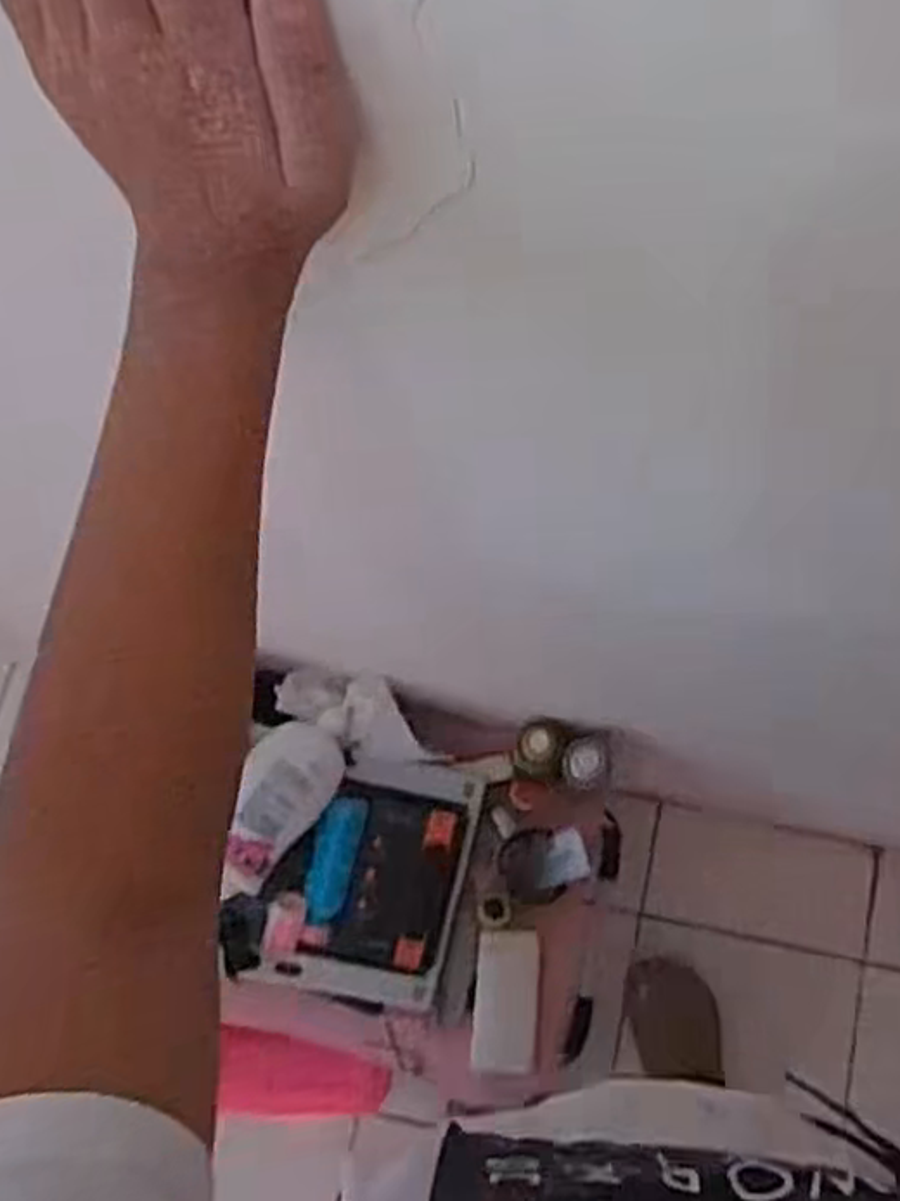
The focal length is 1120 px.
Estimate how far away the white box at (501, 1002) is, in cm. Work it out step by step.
Edge pixels: (509, 928), (501, 1076)
Physical span: about 16.2 cm
Span in the image = sqrt((509 - 501)^2 + (1076 - 928)^2) = 148 px
Distance from the camera = focal length * physical span / span in the image = 1120 * 16.2 / 148 = 122.6 cm
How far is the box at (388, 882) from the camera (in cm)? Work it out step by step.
Edge pixels: (221, 910), (472, 911)
Physical span: about 26.3 cm
Span in the image = sqrt((472 - 221)^2 + (911 - 910)^2) = 251 px
Distance from the camera = focal length * physical span / span in the image = 1120 * 26.3 / 251 = 117.4 cm
